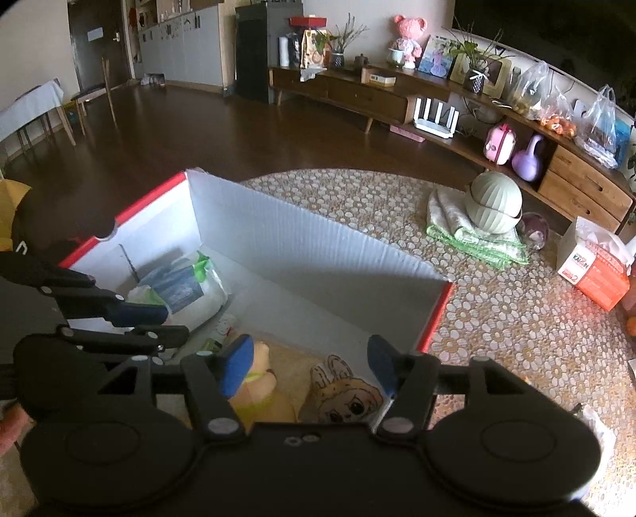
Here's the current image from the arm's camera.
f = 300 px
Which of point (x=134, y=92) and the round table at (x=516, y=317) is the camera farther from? point (x=134, y=92)
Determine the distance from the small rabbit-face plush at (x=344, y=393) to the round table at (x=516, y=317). 0.250 meters
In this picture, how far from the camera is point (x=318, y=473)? 0.045 meters
